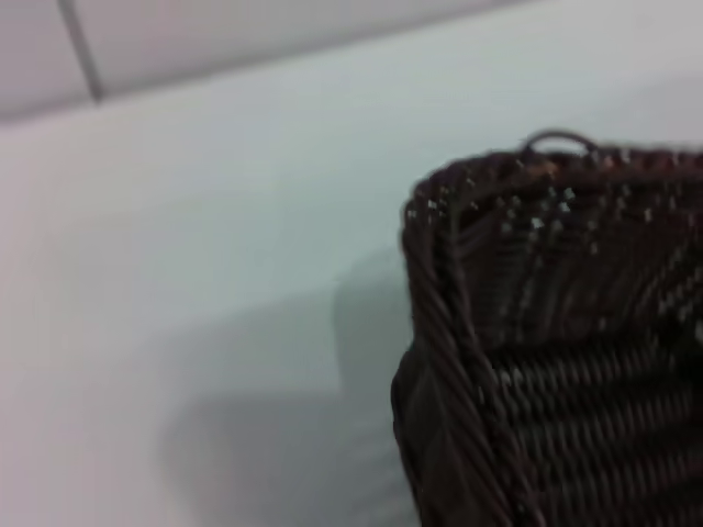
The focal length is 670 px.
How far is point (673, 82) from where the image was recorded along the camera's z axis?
1.695 feet

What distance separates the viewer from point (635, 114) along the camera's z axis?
1.620 ft

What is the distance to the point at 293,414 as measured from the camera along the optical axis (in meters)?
0.373

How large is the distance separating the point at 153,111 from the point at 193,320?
181mm

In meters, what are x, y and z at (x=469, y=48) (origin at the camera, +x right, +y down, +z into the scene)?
(0.099, -0.173, 0.534)

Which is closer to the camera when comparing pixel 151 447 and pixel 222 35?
pixel 151 447

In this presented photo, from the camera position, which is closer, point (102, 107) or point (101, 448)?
point (101, 448)

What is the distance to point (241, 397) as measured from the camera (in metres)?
0.378

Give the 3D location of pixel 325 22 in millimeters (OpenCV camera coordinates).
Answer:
(-14, -189, 521)

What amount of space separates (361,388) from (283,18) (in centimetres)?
28.9

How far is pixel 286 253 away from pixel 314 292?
3.5cm

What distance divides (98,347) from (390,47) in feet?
1.049

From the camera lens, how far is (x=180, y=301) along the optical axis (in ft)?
1.350

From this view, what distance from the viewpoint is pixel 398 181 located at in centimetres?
46.3

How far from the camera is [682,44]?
1.779 feet

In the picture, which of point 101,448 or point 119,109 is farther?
point 119,109

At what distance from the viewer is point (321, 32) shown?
0.526m
